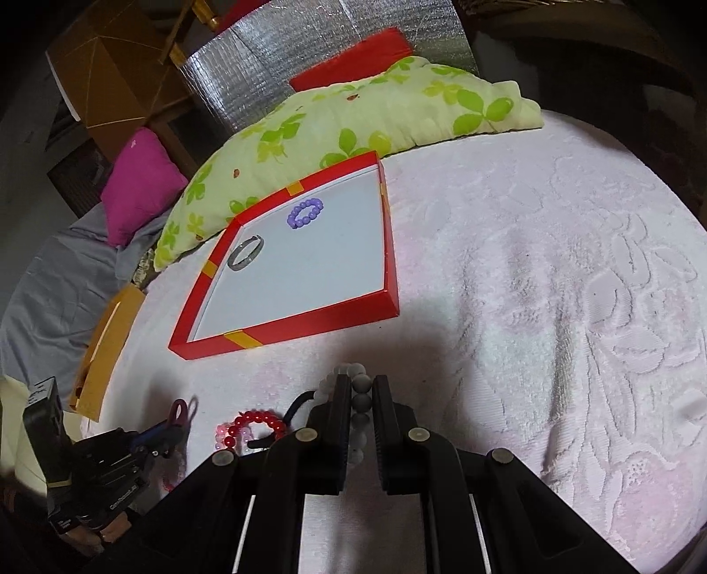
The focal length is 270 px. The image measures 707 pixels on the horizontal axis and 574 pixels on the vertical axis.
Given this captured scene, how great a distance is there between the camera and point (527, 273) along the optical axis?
174 millimetres

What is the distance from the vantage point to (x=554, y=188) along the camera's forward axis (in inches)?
8.23

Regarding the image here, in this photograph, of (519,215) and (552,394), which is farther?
(519,215)

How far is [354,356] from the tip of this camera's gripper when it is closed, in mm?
62

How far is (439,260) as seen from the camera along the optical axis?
214 mm

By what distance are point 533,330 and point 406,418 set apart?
4.58 inches

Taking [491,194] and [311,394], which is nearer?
[311,394]

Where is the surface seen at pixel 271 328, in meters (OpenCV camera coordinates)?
(-0.069, 0.013, 0.210)

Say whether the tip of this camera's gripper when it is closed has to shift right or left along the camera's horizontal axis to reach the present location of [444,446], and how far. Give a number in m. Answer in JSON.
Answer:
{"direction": "right", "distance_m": 0.023}

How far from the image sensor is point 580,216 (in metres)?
0.178

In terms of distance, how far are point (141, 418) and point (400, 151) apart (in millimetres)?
553

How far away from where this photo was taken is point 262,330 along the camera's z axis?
8.43 inches

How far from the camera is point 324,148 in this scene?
1.227ft

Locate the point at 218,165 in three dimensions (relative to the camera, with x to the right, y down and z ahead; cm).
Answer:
(-29.0, -30.5, 45.2)

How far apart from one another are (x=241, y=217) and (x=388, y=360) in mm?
381

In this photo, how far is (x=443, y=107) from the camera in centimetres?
30.4

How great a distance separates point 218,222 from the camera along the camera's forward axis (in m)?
0.477

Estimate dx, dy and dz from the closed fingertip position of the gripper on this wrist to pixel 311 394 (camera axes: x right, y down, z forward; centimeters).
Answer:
(-3.4, 2.2, 5.6)

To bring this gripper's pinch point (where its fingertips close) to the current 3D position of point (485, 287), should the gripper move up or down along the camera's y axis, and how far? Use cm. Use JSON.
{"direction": "up", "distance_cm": 5.4}

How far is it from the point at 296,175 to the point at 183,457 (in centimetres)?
43.1

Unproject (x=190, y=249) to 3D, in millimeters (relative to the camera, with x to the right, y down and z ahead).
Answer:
(-387, -145, 531)

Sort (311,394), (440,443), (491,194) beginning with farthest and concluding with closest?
1. (491,194)
2. (311,394)
3. (440,443)

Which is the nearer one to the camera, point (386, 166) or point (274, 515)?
point (274, 515)

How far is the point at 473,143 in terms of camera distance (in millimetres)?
318

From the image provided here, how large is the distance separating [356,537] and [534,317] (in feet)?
0.581

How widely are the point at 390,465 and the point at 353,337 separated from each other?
13.8 centimetres

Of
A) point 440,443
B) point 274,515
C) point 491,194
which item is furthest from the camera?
point 491,194
